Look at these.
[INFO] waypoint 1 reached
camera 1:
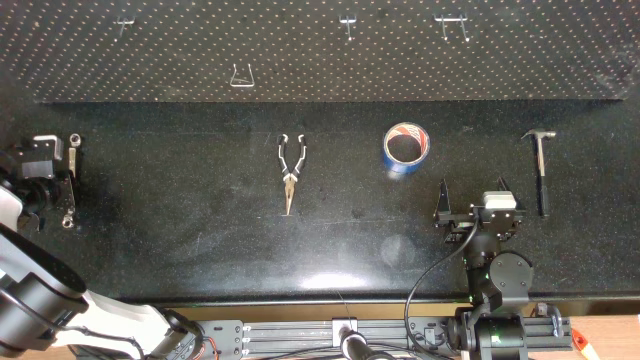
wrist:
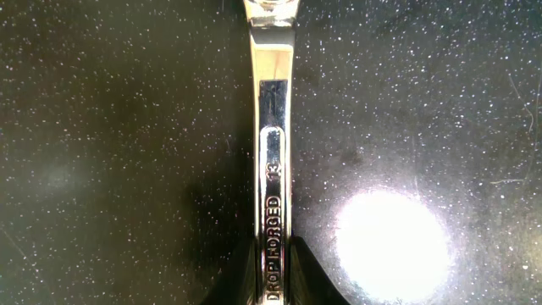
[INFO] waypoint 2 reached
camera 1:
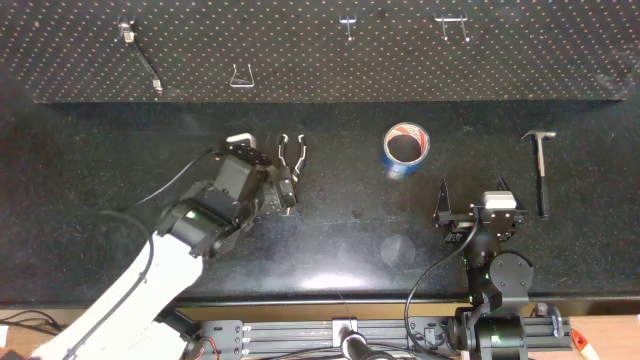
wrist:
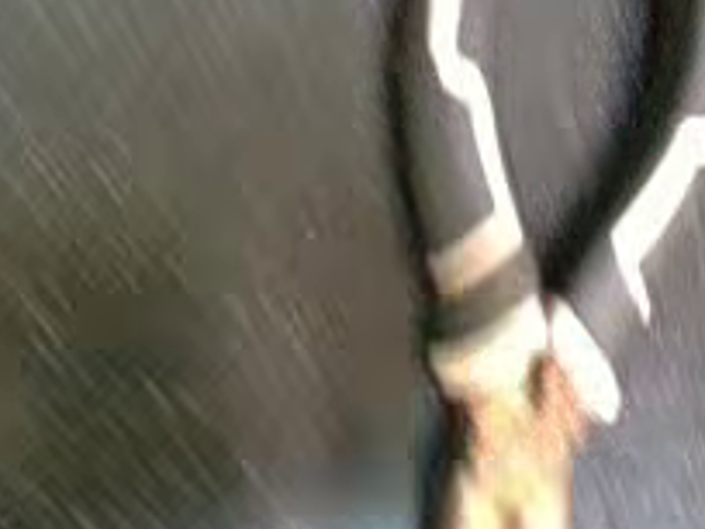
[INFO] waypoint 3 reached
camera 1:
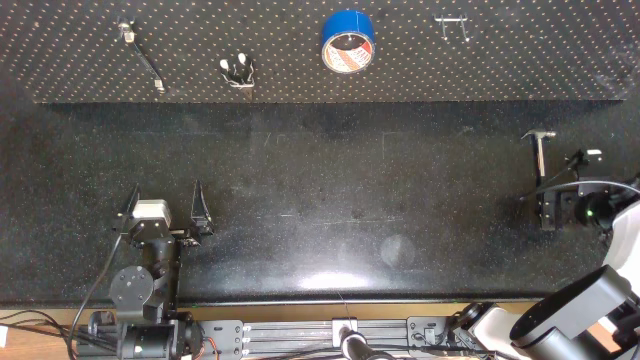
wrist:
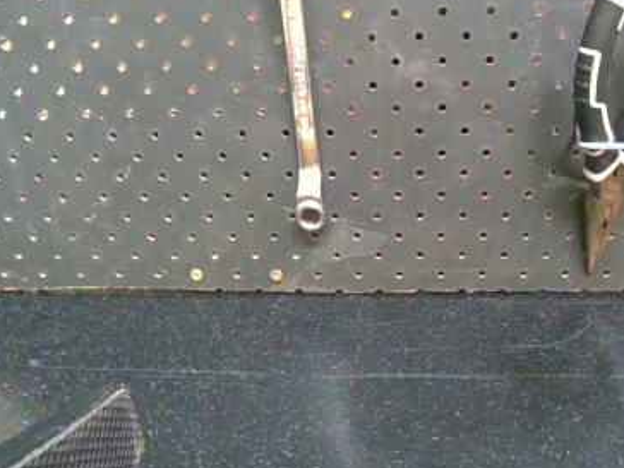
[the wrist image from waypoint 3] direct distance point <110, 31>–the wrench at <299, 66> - 10.9 cm.
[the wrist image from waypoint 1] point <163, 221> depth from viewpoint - 10.3 cm.
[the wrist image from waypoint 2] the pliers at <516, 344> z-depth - 17.3 cm.
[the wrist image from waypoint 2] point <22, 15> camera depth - 17.4 cm.
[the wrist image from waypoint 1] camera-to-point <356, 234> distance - 10.4 cm.
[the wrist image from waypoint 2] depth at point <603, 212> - 19.3 cm.
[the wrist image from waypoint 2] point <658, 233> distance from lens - 17.8 cm.
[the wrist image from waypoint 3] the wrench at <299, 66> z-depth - 30.7 cm.
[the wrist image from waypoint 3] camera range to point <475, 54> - 29.4 cm.
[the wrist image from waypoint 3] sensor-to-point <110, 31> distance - 32.6 cm.
